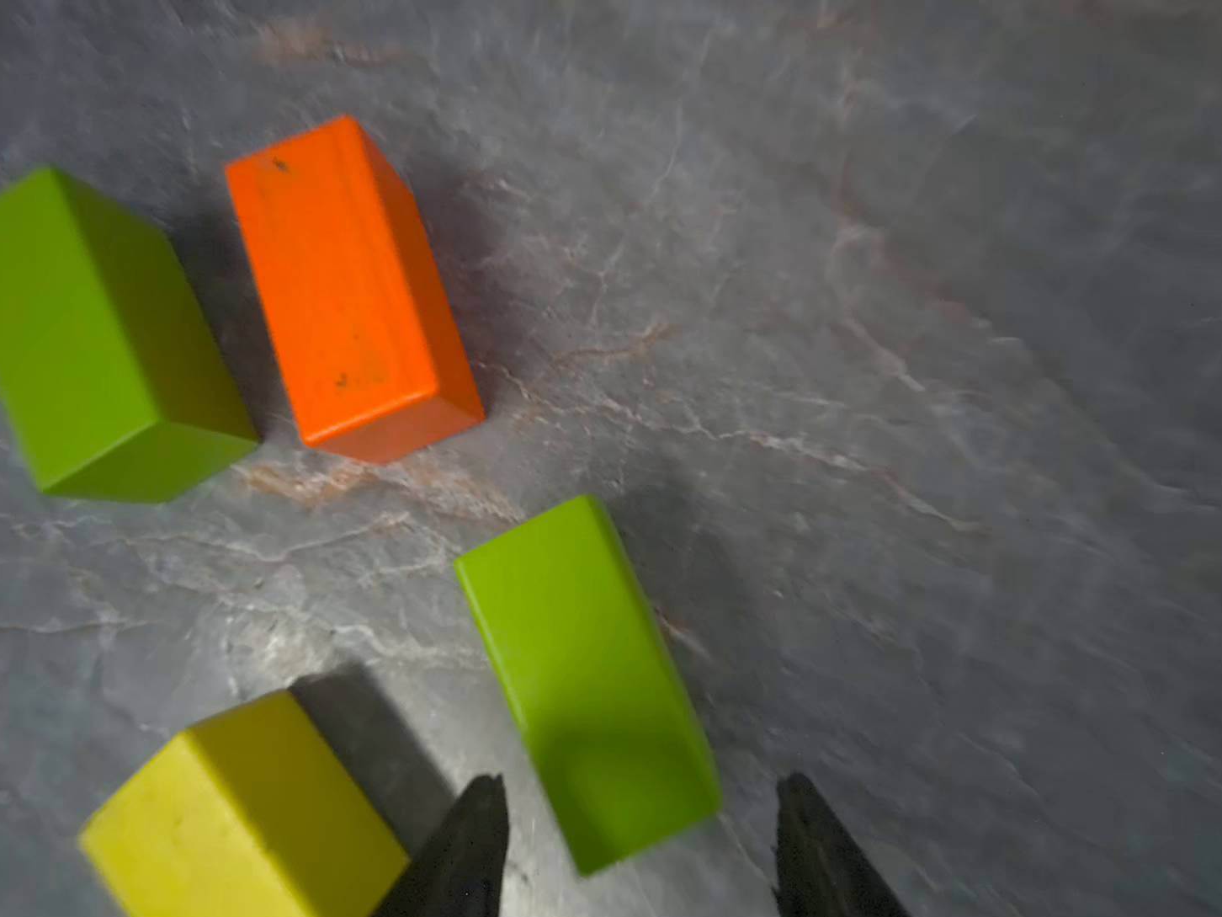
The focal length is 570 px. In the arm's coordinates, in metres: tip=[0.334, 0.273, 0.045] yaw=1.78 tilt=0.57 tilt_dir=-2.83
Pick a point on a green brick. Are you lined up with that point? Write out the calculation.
Green brick: at (582, 664)
Going straight down, the gripper lands at: (635, 797)
Offset right in the image ≈ -0.010 m
Offset up in the image ≈ 0.021 m
Image right, in the arm's axes = (cos(yaw), sin(yaw)) = (cos(1.78), sin(1.78)) = (-0.208, 0.978)
Image up, in the arm's axes = (-sin(yaw), cos(yaw)) = (-0.978, -0.208)
Move = offset right * image right + offset up * image up = -0.010 * (-0.208, 0.978) + 0.021 * (-0.978, -0.208) = (-0.018, -0.014) m
New position = tip + move = (0.334, 0.273) + (-0.018, -0.014) = (0.316, 0.259) m
Distance to move = sqrt((-0.018)^2 + (-0.014)^2) = 0.023 m
Lined up (within 0.02 m)? 0.023 >= 0.02, so no
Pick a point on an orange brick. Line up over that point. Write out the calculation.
Orange brick: at (345, 288)
Going straight down, the gripper lands at: (635, 797)
Offset right in the image ≈ -0.059 m
Offset up in the image ≈ 0.089 m
Image right, in the arm's axes = (cos(yaw), sin(yaw)) = (cos(1.78), sin(1.78)) = (-0.208, 0.978)
Image up, in the arm's axes = (-sin(yaw), cos(yaw)) = (-0.978, -0.208)
Move = offset right * image right + offset up * image up = -0.059 * (-0.208, 0.978) + 0.089 * (-0.978, -0.208) = (-0.075, -0.076) m
New position = tip + move = (0.334, 0.273) + (-0.075, -0.076) = (0.259, 0.197) m
Distance to move = sqrt((-0.075)^2 + (-0.076)^2) = 0.107 m
Already lined up (within 0.02 m)? 0.107 >= 0.02, so no
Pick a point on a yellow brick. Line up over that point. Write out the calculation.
Yellow brick: at (232, 848)
Going straight down, the gripper lands at: (635, 797)
Offset right in the image ≈ -0.077 m
Offset up in the image ≈ -0.012 m
Image right, in the arm's axes = (cos(yaw), sin(yaw)) = (cos(1.78), sin(1.78)) = (-0.208, 0.978)
Image up, in the arm's axes = (-sin(yaw), cos(yaw)) = (-0.978, -0.208)
Move = offset right * image right + offset up * image up = -0.077 * (-0.208, 0.978) + (-0.012) * (-0.978, -0.208) = (0.028, -0.073) m
New position = tip + move = (0.334, 0.273) + (0.028, -0.073) = (0.362, 0.200) m
Distance to move = sqrt(0.028^2 + (-0.073)^2) = 0.078 m
Already lined up (within 0.02 m)? 0.078 >= 0.02, so no
